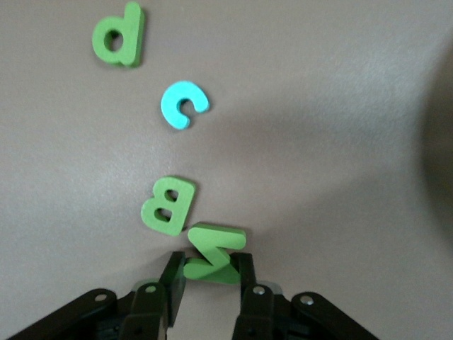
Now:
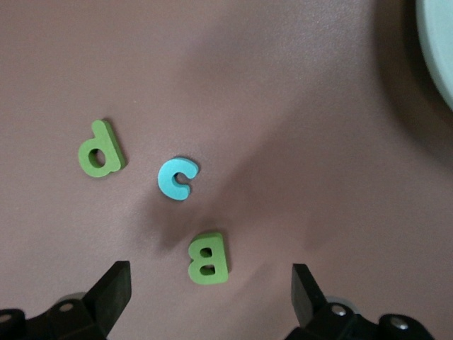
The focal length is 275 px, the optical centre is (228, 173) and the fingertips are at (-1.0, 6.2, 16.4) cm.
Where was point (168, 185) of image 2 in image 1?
[170, 106]
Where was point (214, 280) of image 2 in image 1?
[164, 228]
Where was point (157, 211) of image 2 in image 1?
[145, 129]
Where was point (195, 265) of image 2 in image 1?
[153, 203]
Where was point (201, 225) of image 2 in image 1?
[182, 165]
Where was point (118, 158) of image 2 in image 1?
[135, 53]
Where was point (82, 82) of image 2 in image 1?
out of view
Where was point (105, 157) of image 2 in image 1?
[122, 45]
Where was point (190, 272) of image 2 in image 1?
[144, 208]
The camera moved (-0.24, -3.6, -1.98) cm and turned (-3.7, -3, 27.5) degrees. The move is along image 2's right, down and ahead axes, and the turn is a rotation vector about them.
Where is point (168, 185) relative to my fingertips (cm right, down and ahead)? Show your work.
Same point in image 1: (170, 106)
Lens distortion: small
Corrected for the turn = (170, 106) rotated by (3.7, 3, -27.5) degrees = (155, 120)
Disparity in y = 120 - 185 = -65 px
Pixels from centre = 120 - 173 = -53 px
Depth = (focal length * move down - pixels from centre * move ahead) / disparity = (275 * (-3.6) - (-53) * (-1.98)) / (-65) = (-990 - 104.94) / (-65) = -1094.94 / (-65) = 16.8 cm
Right of the camera = (x - centre x) * depth / focal length = (168 - 228) * 16.8 / 275 = -3.7 cm
Down from the camera = (y - centre y) * depth / focal length = (185 - 173) * 16.8 / 275 = 0.7 cm
Offset = (right, down, depth) - fingertips = (-3.7, 0.7, 16.8) - (-1.0, 6.2, 16.4) = (-2.7, -5.5, 0.4) cm
Would the fingertips close on that exact spot? no
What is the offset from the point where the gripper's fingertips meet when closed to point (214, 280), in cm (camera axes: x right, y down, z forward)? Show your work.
Same point in image 1: (164, 228)
Lens distortion: small
Corrected for the turn = (164, 228) rotated by (3.7, 3, -27.5) degrees = (207, 229)
Disparity in y = 229 - 280 = -51 px
Pixels from centre = 229 - 173 = 56 px
Depth = (focal length * move down - pixels from centre * move ahead) / disparity = (275 * (-3.6) - 56 * (-1.98)) / (-51) = (-990 - (-110.88)) / (-51) = -879.12 / (-51) = 17.2 cm
Right of the camera = (x - centre x) * depth / focal length = (214 - 228) * 17.2 / 275 = -0.9 cm
Down from the camera = (y - centre y) * depth / focal length = (280 - 173) * 17.2 / 275 = 6.7 cm
Offset = (right, down, depth) - fingertips = (-0.9, 6.7, 17.2) - (-1.0, 6.2, 16.4) = (0.1, 0.5, 0.8) cm
Would the fingertips close on that exact spot? maybe
